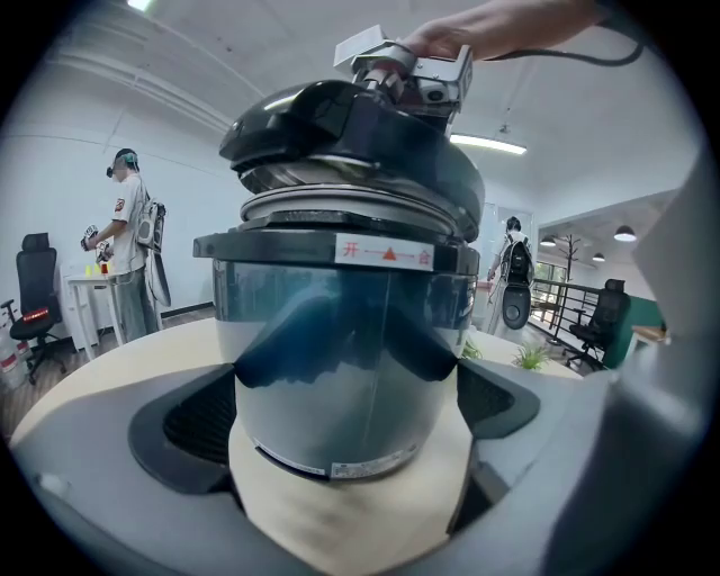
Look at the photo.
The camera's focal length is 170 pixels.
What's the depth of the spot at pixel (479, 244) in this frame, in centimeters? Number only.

309.0

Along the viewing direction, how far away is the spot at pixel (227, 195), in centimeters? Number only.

233.3

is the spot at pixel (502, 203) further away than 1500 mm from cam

Yes

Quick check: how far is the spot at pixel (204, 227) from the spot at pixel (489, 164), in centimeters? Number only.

569.6

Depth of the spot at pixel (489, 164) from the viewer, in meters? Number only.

2.700

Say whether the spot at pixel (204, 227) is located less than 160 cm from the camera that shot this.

No

